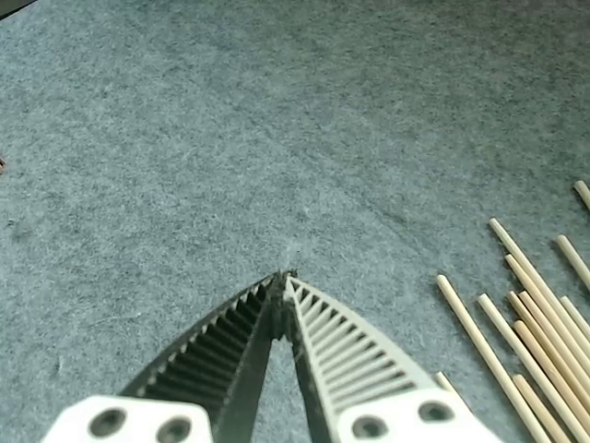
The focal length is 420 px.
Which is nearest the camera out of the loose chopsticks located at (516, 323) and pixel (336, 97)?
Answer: The loose chopsticks located at (516, 323).
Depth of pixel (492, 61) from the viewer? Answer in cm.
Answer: 31.9 cm.
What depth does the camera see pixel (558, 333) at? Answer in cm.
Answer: 21.8 cm.
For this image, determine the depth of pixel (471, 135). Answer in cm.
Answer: 28.4 cm.
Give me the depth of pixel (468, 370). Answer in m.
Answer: 0.212 m.
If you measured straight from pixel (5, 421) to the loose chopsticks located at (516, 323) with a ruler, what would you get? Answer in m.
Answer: 0.260 m.
